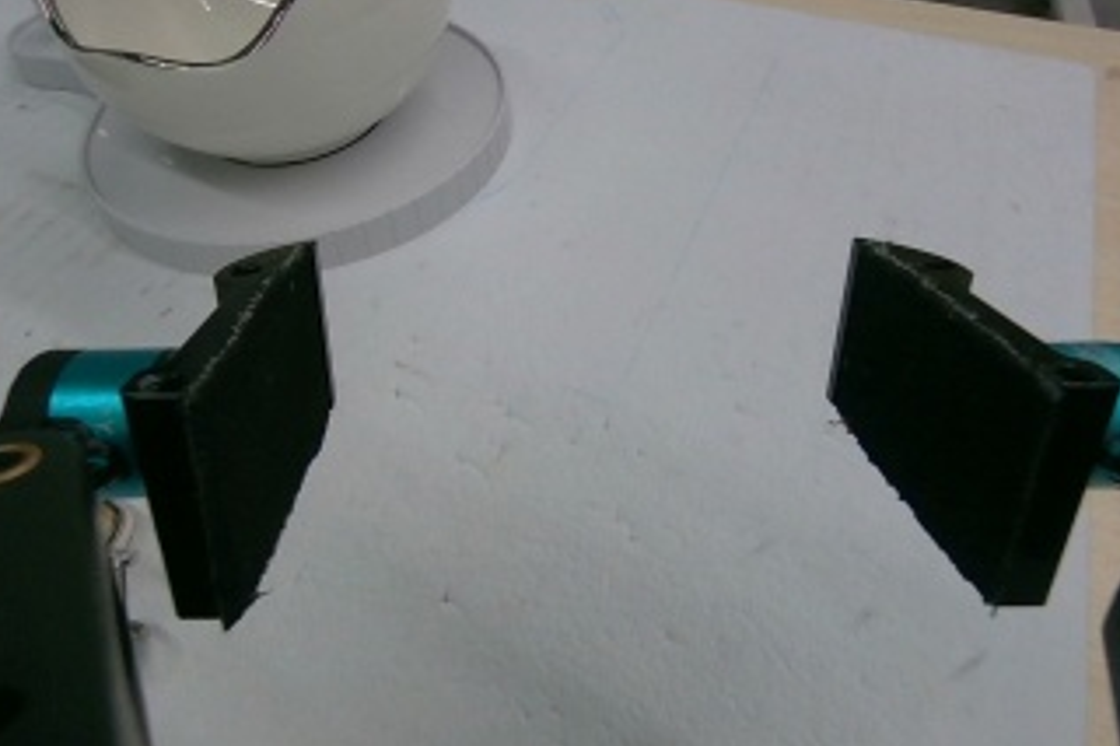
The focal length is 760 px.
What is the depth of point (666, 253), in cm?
25.7
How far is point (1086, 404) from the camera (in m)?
0.07
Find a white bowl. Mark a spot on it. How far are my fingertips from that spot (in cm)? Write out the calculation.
Where the fingertips would meet: pixel (580, 376), depth ≈ 11.2 cm
White bowl: pixel (239, 78), depth ≈ 22.2 cm
Ahead = object depth − fingertip depth = 22.2 − 11.2 = 11.0 cm
Right of the fingertips ≈ -9.1 cm
Down from the fingertips ≈ -8.1 cm
Distance = √(ahead² + right² + down²) = √(11.0² + (-9.1)² + (-8.1)²) = 16.4 cm
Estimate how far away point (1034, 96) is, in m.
0.31
